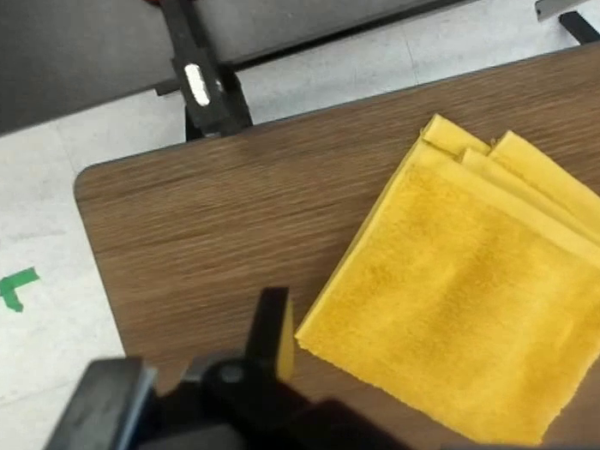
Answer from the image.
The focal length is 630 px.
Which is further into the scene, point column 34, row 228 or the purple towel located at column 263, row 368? not visible
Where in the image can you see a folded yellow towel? column 470, row 273
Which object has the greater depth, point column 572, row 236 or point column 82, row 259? point column 82, row 259
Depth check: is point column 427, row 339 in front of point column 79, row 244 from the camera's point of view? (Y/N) Y
